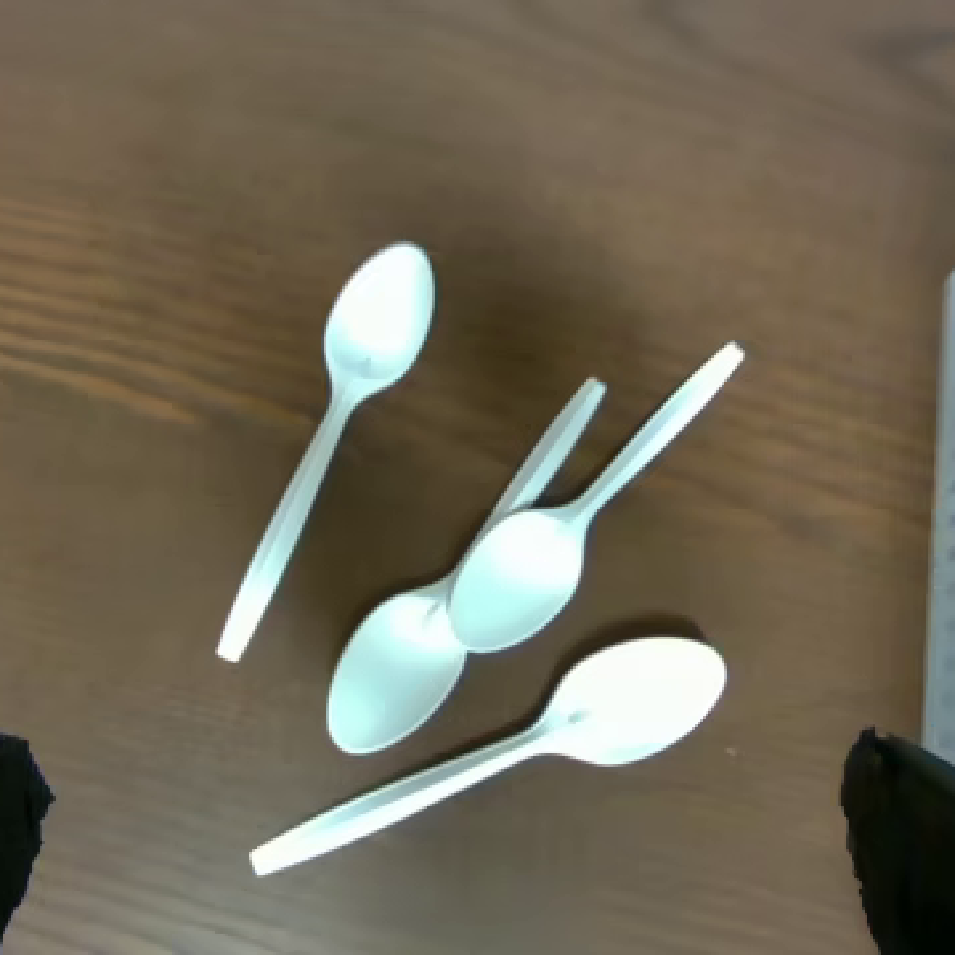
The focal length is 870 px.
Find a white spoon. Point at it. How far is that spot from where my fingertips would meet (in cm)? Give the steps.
Where the fingertips would meet: at (425, 784), depth ≈ 9.5 cm
White spoon: at (643, 691), depth ≈ 29.1 cm
Ahead = object depth − fingertip depth = 29.1 − 9.5 = 19.6 cm
Right of the fingertips ≈ 7.1 cm
Down from the fingertips ≈ 3.8 cm
Straight-line distance = √(ahead² + right² + down²) = √(19.6² + 7.1² + 3.8²) = 21.2 cm
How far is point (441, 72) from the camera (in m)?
0.380
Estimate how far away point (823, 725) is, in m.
0.305
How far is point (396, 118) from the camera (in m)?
0.370
